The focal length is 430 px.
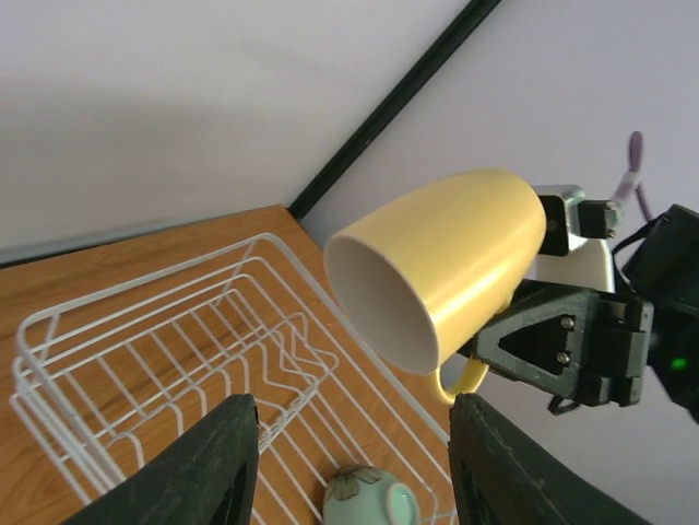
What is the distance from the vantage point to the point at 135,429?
15.36 inches

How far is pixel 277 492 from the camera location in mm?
445

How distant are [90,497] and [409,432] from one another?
1.420ft

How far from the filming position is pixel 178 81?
37.5 centimetres

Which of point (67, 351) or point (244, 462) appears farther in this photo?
point (67, 351)

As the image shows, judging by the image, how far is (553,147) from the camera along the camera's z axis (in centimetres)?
67.7

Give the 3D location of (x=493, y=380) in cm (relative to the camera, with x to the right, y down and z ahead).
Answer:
(27.4, 21.6, 79.3)

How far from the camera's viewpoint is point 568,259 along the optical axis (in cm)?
27.8

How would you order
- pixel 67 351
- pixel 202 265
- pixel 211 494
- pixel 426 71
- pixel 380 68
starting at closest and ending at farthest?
pixel 211 494 < pixel 67 351 < pixel 202 265 < pixel 380 68 < pixel 426 71

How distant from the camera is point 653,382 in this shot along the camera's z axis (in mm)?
681

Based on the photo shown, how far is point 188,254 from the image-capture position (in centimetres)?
57.7

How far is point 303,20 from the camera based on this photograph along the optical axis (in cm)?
41.9

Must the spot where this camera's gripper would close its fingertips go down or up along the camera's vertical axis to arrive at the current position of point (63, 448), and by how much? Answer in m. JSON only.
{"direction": "down", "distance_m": 0.106}

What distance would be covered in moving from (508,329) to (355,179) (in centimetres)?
62.5

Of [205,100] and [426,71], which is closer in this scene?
[205,100]

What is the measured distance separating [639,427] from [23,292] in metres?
0.889

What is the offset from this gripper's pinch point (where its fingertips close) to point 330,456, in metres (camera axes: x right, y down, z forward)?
(-0.020, 0.200, 0.423)

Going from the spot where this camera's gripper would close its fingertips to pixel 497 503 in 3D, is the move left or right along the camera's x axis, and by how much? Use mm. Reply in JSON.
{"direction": "right", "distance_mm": 23}

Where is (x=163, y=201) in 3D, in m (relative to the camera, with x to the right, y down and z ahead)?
(-0.225, -0.076, 0.526)

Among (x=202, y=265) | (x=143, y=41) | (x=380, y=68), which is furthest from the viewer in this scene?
(x=380, y=68)

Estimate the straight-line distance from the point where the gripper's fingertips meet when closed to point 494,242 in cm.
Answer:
12.7

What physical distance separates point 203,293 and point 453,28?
0.558 meters

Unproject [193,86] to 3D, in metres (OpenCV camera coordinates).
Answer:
(-0.141, -0.163, 0.393)

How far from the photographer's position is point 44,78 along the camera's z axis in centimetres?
28.8

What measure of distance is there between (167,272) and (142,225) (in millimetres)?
101

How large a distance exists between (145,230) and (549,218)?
48.2cm

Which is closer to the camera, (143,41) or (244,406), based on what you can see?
(244,406)
